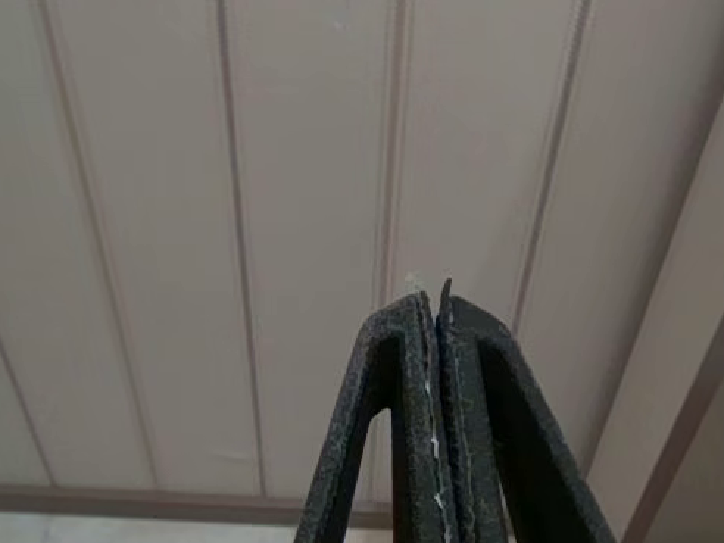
Measured from the camera, the spot at (299, 374) is 92 centimeters away.
The distance between the lens and the spot at (677, 221) is 76 centimeters.
The distance of the spot at (233, 183) from the spot at (299, 374) is about 23 centimeters.
From the viewpoint of this photo, the spot at (103, 430) is 99 centimeters away.
